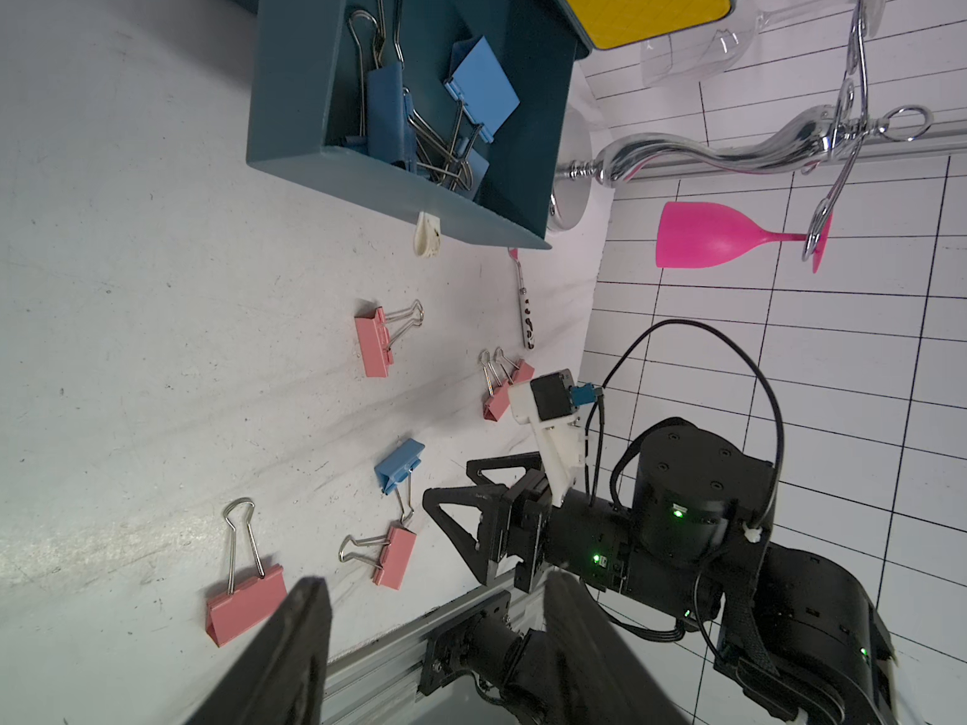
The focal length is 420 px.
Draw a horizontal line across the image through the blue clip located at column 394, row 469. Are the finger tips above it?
no
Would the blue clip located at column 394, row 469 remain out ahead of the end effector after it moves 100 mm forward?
yes
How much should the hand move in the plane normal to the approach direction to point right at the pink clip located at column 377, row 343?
3.8 cm left, then 6.0 cm down
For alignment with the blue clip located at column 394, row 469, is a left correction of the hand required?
yes
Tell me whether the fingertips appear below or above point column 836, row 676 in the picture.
above
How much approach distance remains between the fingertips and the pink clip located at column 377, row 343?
approximately 24.9 cm
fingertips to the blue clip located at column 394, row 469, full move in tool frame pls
2.8 cm left, then 18.1 cm down, then 24.4 cm forward
